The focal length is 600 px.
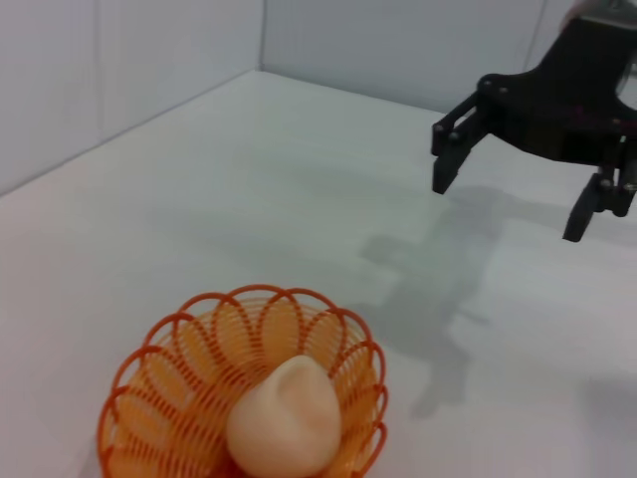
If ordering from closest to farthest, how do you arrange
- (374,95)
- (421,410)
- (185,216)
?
(421,410) → (185,216) → (374,95)

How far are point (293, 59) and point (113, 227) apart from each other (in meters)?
0.53

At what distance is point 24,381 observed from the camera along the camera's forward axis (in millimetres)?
355

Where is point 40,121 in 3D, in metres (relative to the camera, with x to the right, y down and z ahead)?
(-0.236, -0.104, 0.533)

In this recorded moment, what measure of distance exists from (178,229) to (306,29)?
1.686 ft

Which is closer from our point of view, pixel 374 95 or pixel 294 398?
pixel 294 398

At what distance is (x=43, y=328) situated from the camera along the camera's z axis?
39.5 cm

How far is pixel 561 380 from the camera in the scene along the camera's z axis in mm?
416

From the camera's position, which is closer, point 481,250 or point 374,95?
point 481,250

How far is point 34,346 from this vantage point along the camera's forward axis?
1.248ft

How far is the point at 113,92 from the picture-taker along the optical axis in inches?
24.12

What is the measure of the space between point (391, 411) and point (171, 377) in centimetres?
13.5

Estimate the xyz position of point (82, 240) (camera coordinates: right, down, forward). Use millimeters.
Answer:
(-182, -1, 485)

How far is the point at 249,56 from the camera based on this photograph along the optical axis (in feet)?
2.85

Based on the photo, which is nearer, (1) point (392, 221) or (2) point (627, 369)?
(2) point (627, 369)

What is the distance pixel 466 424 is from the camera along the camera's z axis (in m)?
0.37

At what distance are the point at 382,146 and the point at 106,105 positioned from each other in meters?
0.32

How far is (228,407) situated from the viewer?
13.12 inches

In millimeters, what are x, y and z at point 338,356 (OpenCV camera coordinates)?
(16, 69, 365)

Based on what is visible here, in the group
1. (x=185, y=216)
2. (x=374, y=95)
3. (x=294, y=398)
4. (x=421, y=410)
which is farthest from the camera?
(x=374, y=95)

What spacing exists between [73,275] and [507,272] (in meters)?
0.35

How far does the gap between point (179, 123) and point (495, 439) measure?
0.51 meters

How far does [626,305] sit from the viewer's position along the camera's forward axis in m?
0.51
